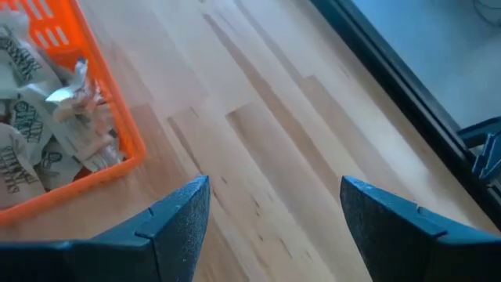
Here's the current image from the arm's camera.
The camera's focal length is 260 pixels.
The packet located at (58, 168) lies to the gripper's left.
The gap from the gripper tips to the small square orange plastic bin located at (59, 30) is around 21.8 centimeters.
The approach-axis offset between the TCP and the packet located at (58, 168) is 6.4 centimeters.
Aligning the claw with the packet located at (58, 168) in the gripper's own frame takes 14.9 centimeters left and 2.5 centimeters down.
